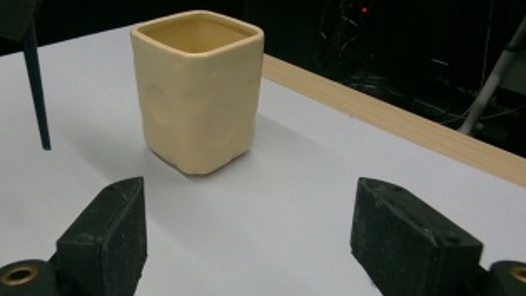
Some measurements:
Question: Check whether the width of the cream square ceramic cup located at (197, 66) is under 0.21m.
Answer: Yes.

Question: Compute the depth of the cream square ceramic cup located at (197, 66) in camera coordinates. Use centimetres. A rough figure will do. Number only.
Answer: 24

